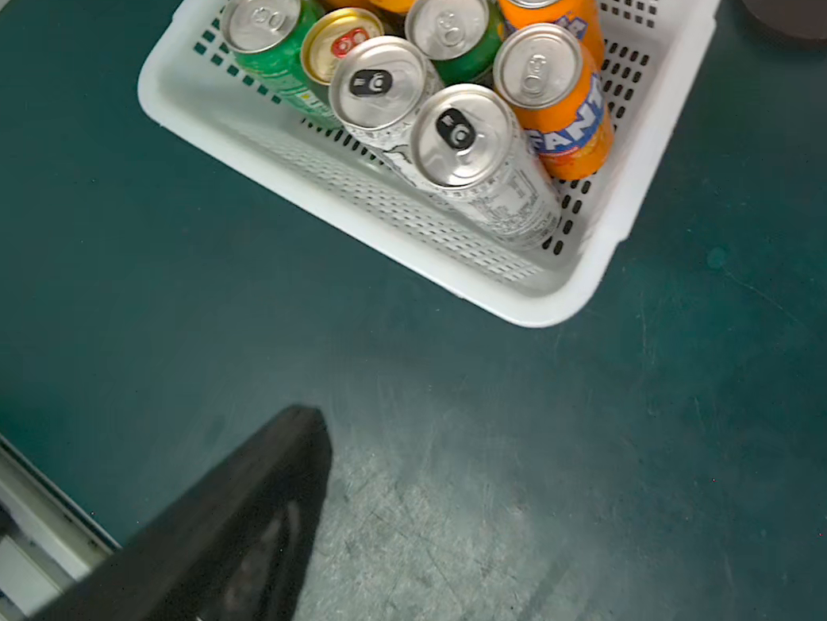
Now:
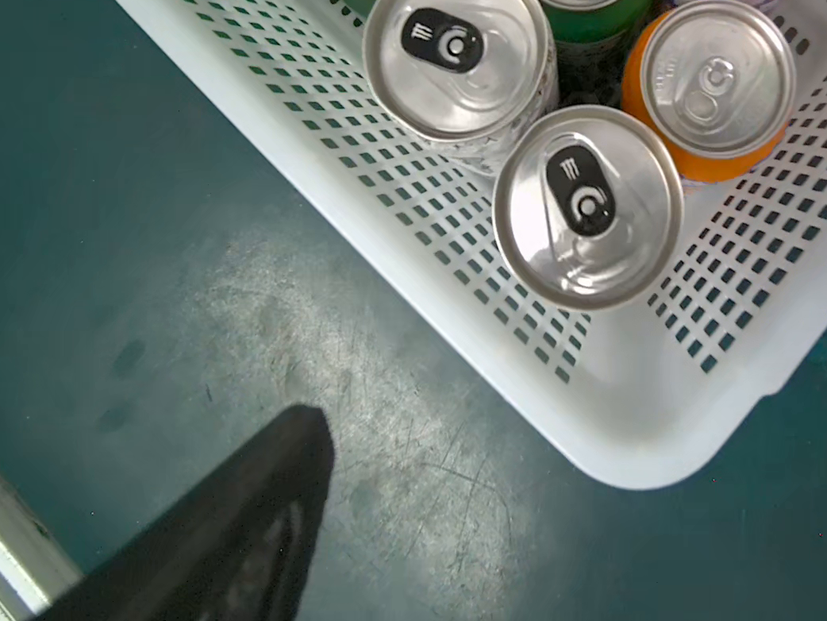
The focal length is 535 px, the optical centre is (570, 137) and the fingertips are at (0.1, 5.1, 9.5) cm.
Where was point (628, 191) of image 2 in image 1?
[480, 123]
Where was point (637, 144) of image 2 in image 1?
[482, 99]
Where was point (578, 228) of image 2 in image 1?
[456, 147]
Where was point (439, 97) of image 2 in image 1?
[373, 111]
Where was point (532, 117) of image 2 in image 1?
[429, 110]
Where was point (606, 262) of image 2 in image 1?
[476, 159]
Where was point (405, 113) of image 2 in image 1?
[357, 123]
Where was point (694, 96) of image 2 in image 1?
[526, 79]
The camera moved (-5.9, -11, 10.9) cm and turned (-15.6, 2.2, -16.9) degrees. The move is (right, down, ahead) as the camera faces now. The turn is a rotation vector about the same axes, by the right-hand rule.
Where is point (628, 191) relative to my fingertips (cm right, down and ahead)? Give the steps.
Same point in image 1: (480, 123)
Lens distortion: small
With the camera's turn undone = (480, 123) rotated by (15.6, -2.2, 16.9) degrees = (484, -57)
Shift in y = -57 − 191 = -248 px
Pixels from centre = -57 − 137 = -194 px
Depth = (focal length × move down − pixels from centre × move ahead) ÷ shift = (535 × (-11) − (-194) × 10.9) ÷ (-248) = (-5885 − (-2114.6)) ÷ (-248) = -3770.4 ÷ (-248) = 15.2 cm
Right of the camera = (x − centre x) × depth ÷ focal length = (628 − 570) × 15.2 ÷ 535 = 1.6 cm
Down from the camera = (y − centre y) × depth ÷ focal length = (191 − 137) × 15.2 ÷ 535 = 1.5 cm
Offset = (right, down, depth) − fingertips = (1.6, 1.5, 15.2) − (0.1, 5.1, 9.5) = (1.5, -3.6, 5.7) cm
If I closed now, would that point be between the fingertips? no
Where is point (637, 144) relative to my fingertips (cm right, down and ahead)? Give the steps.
Same point in image 1: (482, 99)
Lens distortion: small
With the camera's turn undone = (482, 99) rotated by (15.6, -2.2, 16.9) degrees = (493, -83)
Shift in y = -83 − 144 = -227 px
Pixels from centre = -83 − 137 = -220 px
Depth = (focal length × move down − pixels from centre × move ahead) ÷ shift = (535 × (-11) − (-220) × 10.9) ÷ (-227) = (-5885 − (-2398)) ÷ (-227) = -3487 ÷ (-227) = 15.4 cm
Right of the camera = (x − centre x) × depth ÷ focal length = (637 − 570) × 15.4 ÷ 535 = 1.9 cm
Down from the camera = (y − centre y) × depth ÷ focal length = (144 − 137) × 15.4 ÷ 535 = 0.2 cm
Offset = (right, down, depth) − fingertips = (1.9, 0.2, 15.4) − (0.1, 5.1, 9.5) = (1.8, -4.9, 5.9) cm
If I closed now, would that point be between the fingertips? no
